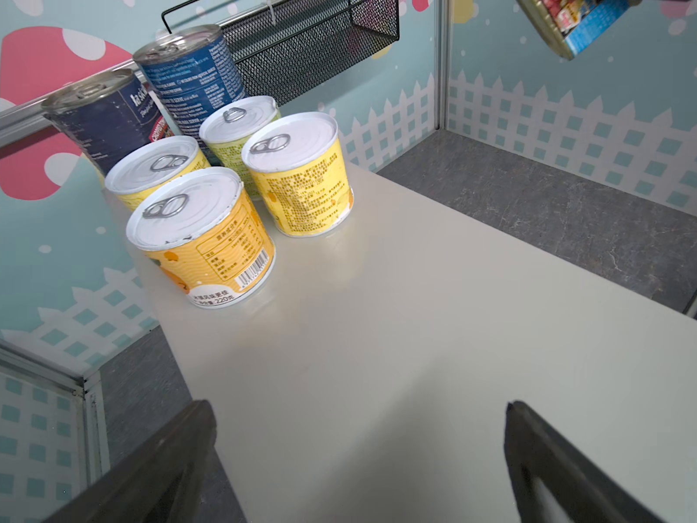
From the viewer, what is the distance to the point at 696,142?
0.534 metres

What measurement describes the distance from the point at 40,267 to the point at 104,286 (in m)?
0.100

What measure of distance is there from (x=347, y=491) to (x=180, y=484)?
0.076m

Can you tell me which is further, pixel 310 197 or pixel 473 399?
pixel 310 197

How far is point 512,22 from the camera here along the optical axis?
2.183ft

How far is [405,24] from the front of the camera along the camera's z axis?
0.740 meters

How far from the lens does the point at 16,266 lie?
1.712 ft

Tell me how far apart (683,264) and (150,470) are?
0.786m

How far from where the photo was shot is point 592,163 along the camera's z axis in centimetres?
69.8

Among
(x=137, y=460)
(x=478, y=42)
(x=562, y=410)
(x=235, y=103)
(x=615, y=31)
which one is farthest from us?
(x=478, y=42)

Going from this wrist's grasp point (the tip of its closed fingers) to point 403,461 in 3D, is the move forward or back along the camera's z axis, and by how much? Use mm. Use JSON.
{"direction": "forward", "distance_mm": 39}

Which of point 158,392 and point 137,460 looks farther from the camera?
point 158,392

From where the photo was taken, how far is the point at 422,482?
128 mm

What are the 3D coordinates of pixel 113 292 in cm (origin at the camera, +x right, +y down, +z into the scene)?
(-49.8, 6.0, 63.7)

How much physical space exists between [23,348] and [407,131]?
41.15 inches

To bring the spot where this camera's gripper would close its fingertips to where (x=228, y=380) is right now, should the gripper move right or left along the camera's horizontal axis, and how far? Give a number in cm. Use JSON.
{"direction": "left", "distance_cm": 7.2}

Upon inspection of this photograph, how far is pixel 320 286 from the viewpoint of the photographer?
206 mm

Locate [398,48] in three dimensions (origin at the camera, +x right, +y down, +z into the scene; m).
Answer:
(0.136, -0.536, 0.766)

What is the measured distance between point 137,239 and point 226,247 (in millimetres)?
51

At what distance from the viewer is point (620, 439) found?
0.399 ft

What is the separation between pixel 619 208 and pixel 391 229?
68.1 centimetres

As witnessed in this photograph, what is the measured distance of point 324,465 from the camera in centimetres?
14.0

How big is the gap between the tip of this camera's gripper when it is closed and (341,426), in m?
0.061

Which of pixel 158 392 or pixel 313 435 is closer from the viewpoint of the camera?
pixel 313 435

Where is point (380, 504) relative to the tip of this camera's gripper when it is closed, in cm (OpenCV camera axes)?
(1.2, 4.9, 3.2)

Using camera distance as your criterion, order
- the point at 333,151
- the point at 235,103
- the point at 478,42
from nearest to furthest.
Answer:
the point at 333,151, the point at 235,103, the point at 478,42

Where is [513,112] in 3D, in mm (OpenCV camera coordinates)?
(458, -385, 784)
